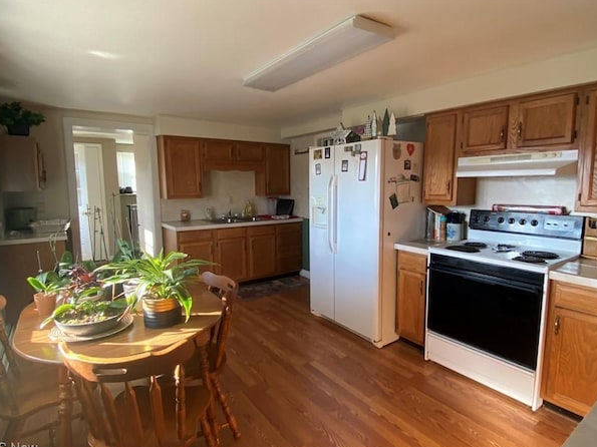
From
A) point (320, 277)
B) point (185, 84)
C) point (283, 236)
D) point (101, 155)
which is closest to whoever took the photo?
point (185, 84)

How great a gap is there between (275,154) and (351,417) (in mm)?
3761

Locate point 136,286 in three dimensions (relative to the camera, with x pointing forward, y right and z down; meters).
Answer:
(1.72, -0.83, 0.32)

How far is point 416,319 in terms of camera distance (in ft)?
9.22

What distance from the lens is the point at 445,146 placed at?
2.79m

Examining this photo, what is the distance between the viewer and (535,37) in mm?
1870

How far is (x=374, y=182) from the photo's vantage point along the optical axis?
108 inches

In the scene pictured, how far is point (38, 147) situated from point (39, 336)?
264cm

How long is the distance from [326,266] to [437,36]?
2152 millimetres

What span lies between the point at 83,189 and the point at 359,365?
5458 mm

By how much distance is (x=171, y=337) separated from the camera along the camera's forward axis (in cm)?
151

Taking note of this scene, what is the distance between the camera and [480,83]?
2503mm

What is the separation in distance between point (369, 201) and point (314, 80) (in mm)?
1071

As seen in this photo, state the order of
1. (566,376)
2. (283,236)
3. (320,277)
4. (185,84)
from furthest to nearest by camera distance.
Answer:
(283,236) → (320,277) → (185,84) → (566,376)

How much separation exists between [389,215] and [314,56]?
4.62 feet

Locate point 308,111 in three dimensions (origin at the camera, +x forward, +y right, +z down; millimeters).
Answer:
(3829, 114, -1272)

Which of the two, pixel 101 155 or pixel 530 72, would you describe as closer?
pixel 530 72

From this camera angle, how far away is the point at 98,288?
1692 millimetres

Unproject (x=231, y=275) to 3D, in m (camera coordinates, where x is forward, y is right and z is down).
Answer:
(4.46, -0.89, 0.68)

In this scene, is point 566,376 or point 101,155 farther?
point 101,155

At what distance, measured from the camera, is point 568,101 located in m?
2.15

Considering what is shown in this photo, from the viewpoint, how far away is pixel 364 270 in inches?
116

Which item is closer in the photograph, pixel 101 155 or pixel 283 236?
pixel 283 236
